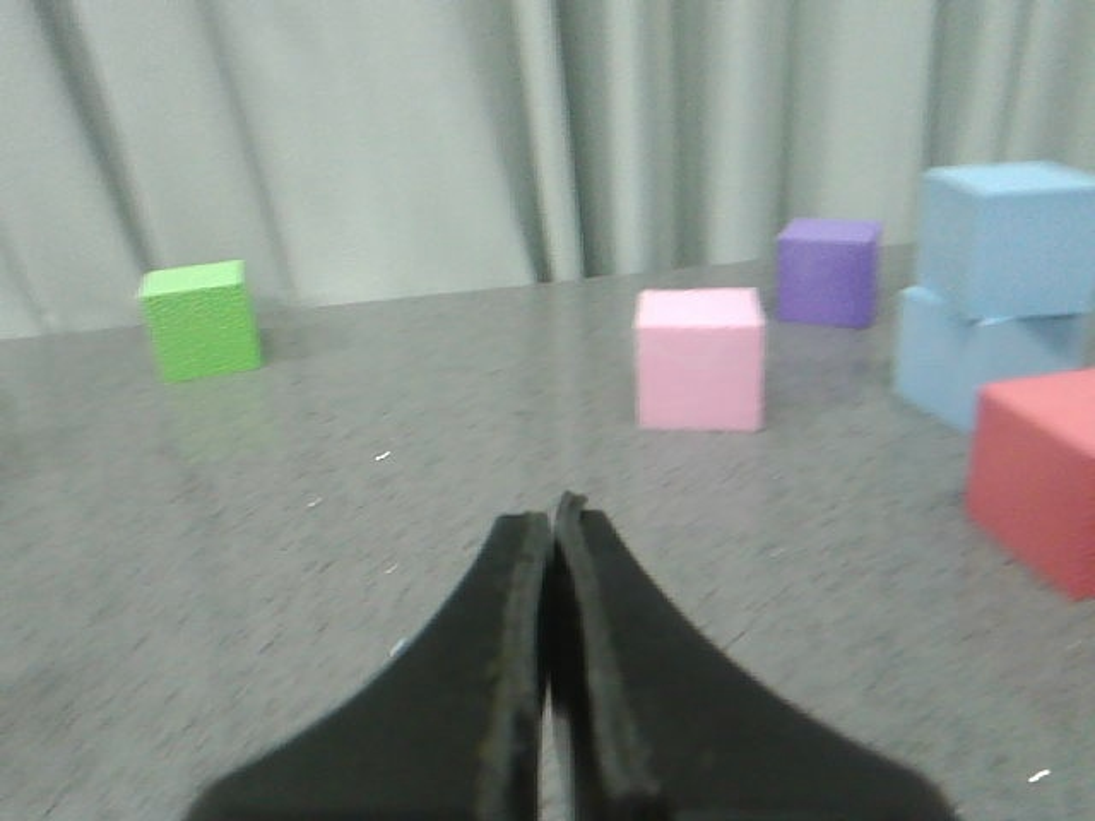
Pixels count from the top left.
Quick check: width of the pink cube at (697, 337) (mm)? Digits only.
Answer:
62
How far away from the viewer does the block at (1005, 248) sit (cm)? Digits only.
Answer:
37.8
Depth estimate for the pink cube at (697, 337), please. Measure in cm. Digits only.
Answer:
41.9
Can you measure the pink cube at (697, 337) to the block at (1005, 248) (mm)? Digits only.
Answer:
141
